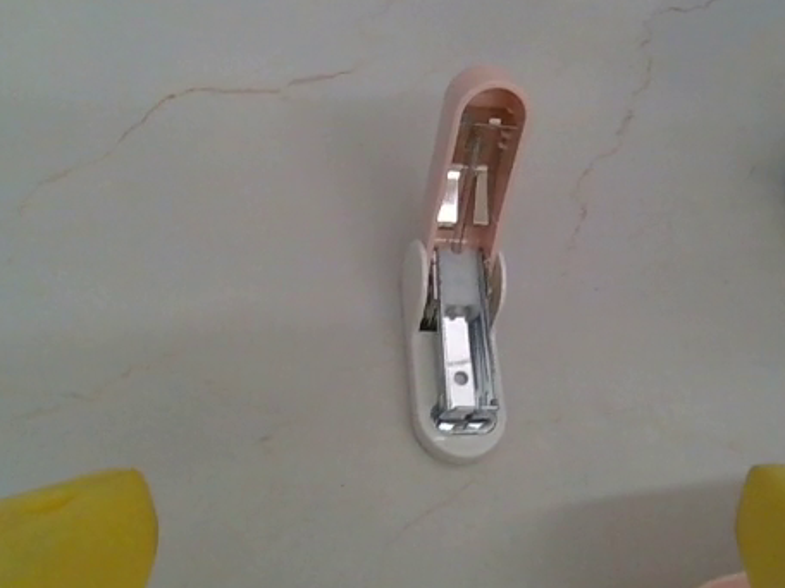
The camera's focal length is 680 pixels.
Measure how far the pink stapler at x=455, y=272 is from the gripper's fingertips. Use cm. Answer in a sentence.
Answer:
Distance from the claw tips to the pink stapler at x=455, y=272 is estimated at 11.7 cm.
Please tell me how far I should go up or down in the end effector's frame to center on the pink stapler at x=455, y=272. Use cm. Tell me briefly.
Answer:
Move the gripper 2.4 cm down.
